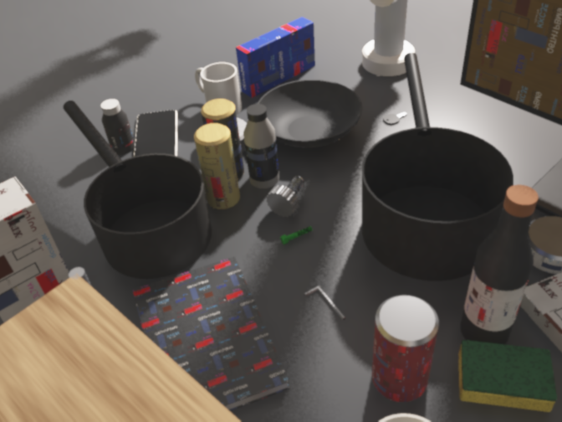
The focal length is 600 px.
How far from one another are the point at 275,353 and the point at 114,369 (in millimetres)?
388

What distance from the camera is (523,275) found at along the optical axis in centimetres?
64.7

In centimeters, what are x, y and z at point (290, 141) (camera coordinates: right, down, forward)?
(1.6, -11.5, 100.4)

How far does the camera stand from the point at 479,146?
33.97 inches

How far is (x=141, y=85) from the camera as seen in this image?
48.88 inches

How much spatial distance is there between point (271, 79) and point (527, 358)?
0.721 m

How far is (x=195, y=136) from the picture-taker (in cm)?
87.8

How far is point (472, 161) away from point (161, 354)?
642mm

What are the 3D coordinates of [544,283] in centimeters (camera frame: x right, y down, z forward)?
(33.9, 9.3, 77.5)

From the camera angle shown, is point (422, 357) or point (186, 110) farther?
point (186, 110)

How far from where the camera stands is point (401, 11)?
3.709 ft

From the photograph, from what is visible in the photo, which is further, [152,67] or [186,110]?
[152,67]

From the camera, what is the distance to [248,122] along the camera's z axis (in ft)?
3.011

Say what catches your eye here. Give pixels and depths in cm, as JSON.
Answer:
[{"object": "hex key", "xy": [327, 299], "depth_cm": 80.9}, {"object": "bottle", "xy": [117, 127], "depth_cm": 103.8}, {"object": "bowl", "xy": [311, 112], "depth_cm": 112.2}, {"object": "box", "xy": [6, 246], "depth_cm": 73.9}]

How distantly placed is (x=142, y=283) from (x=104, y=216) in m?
0.133

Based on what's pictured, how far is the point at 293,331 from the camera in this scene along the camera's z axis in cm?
78.1

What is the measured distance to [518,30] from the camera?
86.2 cm
